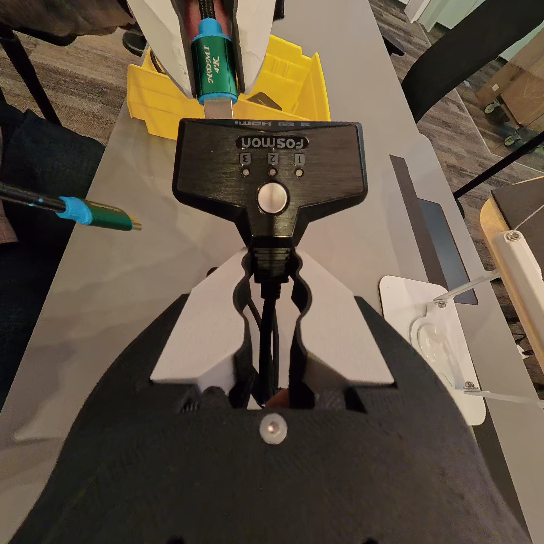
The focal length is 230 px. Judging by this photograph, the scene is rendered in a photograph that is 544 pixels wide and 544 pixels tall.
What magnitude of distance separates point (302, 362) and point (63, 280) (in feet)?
1.009

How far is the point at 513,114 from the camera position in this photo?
2.648m

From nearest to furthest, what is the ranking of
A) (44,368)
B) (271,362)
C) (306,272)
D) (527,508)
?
(306,272) → (271,362) → (44,368) → (527,508)

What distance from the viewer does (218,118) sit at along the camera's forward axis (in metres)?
0.114

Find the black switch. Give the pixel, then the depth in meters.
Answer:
(269,173), 0.113 meters

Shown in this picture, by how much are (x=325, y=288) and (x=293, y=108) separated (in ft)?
1.822

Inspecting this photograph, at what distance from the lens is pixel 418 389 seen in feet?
0.201

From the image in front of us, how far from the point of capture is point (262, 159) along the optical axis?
0.369 feet

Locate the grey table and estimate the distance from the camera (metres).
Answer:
(153, 274), 0.290 metres

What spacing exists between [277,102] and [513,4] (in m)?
1.004

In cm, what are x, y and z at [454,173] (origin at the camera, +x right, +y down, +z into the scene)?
(168.2, -90.3, 209.9)

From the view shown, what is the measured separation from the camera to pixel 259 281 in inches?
5.06

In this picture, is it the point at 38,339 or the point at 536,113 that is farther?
the point at 536,113

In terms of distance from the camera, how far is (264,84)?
1.545ft

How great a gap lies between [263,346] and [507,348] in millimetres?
552

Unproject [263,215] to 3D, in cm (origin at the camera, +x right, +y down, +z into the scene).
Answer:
(-0.4, -2.9, 11.5)

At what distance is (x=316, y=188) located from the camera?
0.115 m

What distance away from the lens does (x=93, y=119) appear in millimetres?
1172

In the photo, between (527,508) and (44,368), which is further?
(527,508)
